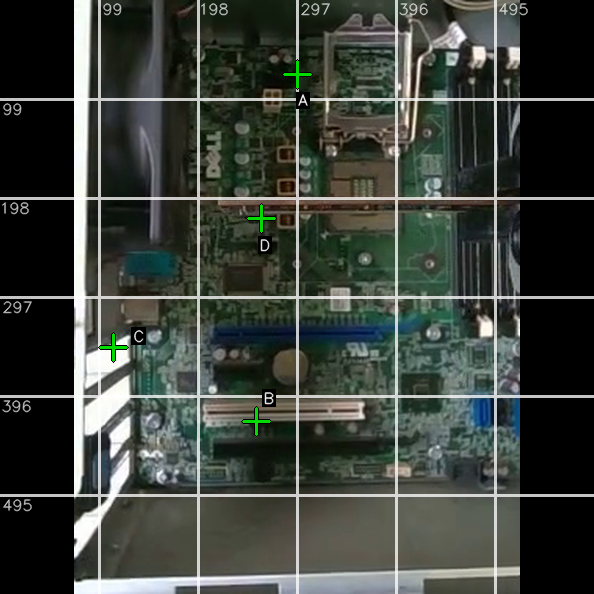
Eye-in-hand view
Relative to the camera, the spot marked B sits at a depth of 343 mm.
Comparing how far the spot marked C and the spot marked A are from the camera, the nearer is the spot marked C.
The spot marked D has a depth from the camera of 343 mm.
